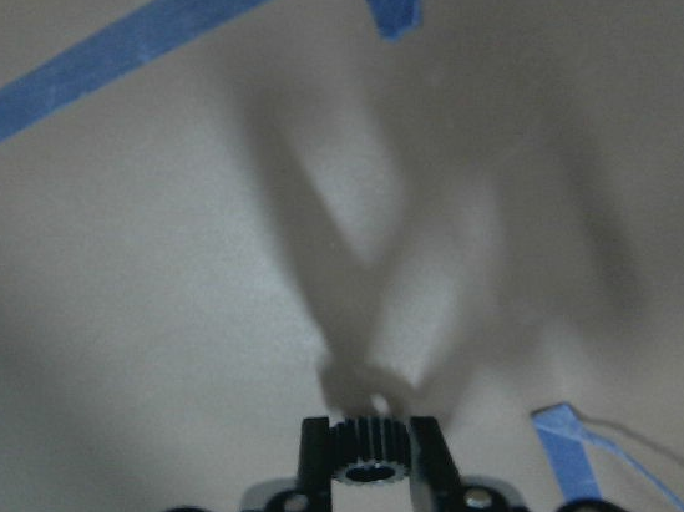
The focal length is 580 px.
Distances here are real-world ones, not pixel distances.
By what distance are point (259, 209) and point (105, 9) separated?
0.177 ft

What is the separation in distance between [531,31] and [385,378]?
9.2 centimetres

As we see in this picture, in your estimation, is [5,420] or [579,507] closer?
[579,507]

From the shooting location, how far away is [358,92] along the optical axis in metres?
0.12

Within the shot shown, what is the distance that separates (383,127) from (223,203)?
42mm

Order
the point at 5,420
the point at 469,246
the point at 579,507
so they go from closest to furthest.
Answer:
the point at 579,507, the point at 469,246, the point at 5,420

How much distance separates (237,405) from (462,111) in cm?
10.5

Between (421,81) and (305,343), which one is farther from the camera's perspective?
(305,343)

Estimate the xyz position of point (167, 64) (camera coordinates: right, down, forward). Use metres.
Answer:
(-0.038, -0.041, 0.123)

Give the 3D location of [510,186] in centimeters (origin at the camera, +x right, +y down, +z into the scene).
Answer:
(3.6, -1.5, 12.6)

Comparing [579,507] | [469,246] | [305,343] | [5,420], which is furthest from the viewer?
[5,420]

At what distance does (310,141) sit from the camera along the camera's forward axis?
127 millimetres

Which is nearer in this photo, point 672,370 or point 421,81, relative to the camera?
point 421,81

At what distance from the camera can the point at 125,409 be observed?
0.584 feet

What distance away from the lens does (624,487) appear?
0.540 feet

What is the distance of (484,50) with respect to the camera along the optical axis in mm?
113

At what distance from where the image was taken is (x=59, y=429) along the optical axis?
0.616 feet

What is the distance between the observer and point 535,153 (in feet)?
0.40

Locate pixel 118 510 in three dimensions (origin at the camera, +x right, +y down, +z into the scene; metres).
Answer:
(-0.079, 0.090, 0.204)

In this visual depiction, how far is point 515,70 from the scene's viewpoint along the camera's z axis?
114 millimetres

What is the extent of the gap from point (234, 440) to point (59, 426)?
6.0 cm

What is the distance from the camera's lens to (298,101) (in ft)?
0.40

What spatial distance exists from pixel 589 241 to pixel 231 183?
0.270ft
